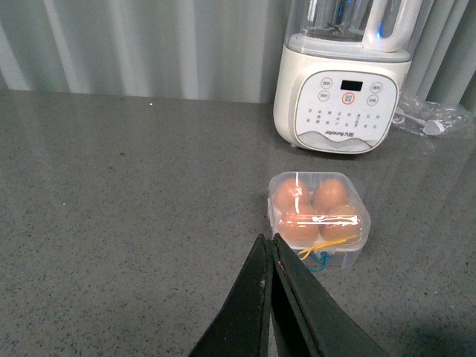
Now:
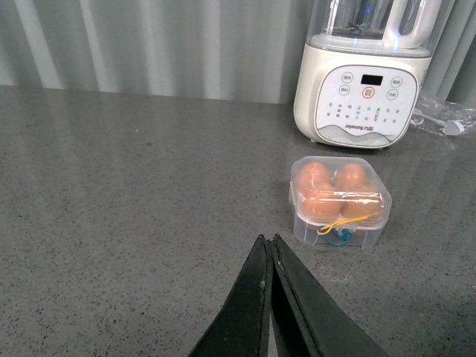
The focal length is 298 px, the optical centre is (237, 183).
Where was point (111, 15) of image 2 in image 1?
[78, 12]
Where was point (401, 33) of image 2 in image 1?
[381, 36]
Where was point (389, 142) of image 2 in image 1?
[370, 147]
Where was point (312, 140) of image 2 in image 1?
[293, 145]
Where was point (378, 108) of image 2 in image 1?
[358, 114]
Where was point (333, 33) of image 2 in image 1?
[312, 35]
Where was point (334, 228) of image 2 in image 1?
[312, 252]
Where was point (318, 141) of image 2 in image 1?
[299, 146]
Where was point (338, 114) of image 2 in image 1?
[317, 121]
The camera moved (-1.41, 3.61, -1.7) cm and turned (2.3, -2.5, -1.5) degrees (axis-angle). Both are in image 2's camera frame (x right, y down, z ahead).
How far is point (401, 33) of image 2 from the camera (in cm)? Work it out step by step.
In image 1: (381, 36)
Lens distortion: small
With the camera's turn undone = (381, 36) rotated by (-2.3, 2.5, 1.5) degrees = (398, 51)
Disparity in y = 51 - 33 = 18 px
Pixels from centre = 51 - 183 = -132 px
Depth = (focal length * move down - pixels from centre * move ahead) / disparity = (298 * 3.61 - (-132) * (-1.7)) / 18 = (1075.78 - 224.4) / 18 = 851.38 / 18 = 47.3 cm
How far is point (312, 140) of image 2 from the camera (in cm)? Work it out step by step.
In image 1: (293, 145)
Lens distortion: small
With the camera's turn undone = (293, 145) rotated by (-2.3, 2.5, 1.5) degrees = (307, 158)
Disparity in y = 158 - 140 = 18 px
Pixels from centre = 158 - 183 = -25 px
Depth = (focal length * move down - pixels from centre * move ahead) / disparity = (298 * 3.61 - (-25) * (-1.7)) / 18 = (1075.78 - 42.5) / 18 = 1033.28 / 18 = 57.4 cm
